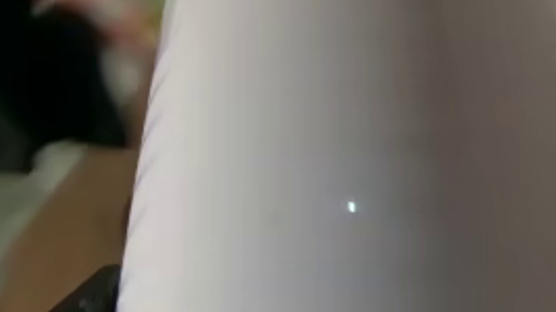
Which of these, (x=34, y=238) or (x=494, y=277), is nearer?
(x=494, y=277)

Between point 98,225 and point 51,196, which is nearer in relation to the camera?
point 98,225

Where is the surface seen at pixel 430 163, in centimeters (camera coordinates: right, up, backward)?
(1.6, -0.1, -7.2)

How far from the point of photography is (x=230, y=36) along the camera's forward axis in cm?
8.6

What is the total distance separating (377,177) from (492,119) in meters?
0.016

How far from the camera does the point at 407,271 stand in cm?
6.8

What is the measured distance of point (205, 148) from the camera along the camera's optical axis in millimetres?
81

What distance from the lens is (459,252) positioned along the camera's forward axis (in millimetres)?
69

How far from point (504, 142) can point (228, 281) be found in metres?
0.034

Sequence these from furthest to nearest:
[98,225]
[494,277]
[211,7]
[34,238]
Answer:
[34,238]
[98,225]
[211,7]
[494,277]

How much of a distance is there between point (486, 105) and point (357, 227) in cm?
2.1

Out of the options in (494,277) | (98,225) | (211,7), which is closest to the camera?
(494,277)

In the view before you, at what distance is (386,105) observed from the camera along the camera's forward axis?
7.4 centimetres

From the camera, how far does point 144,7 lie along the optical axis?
1051 millimetres

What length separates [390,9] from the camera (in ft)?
0.260

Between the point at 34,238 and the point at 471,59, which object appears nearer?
the point at 471,59

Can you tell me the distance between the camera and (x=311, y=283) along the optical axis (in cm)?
6.9

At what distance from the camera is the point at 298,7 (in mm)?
83

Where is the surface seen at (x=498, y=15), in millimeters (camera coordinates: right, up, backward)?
(28, 18, -82)

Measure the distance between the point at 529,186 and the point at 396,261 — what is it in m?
0.019

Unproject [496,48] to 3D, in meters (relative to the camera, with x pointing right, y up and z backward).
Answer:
(0.027, 0.013, -0.080)

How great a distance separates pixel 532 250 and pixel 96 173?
0.976 meters
